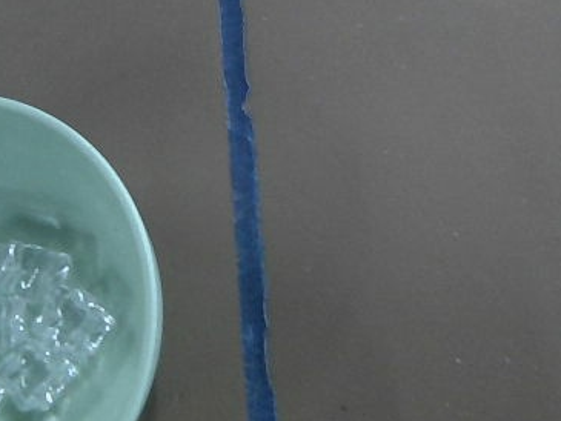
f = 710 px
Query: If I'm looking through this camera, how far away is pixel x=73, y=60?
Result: 10.9 in.
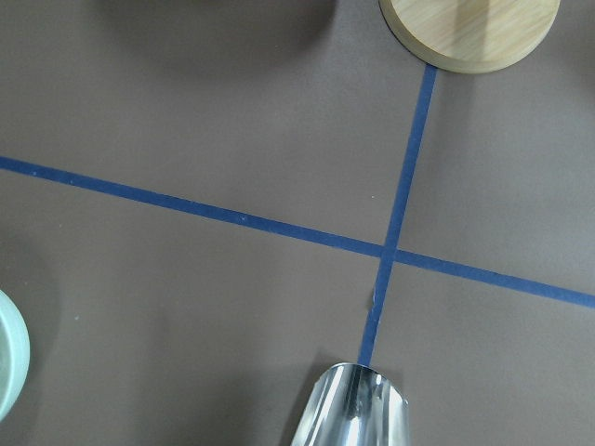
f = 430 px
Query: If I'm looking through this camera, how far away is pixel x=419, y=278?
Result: 13.4 in.
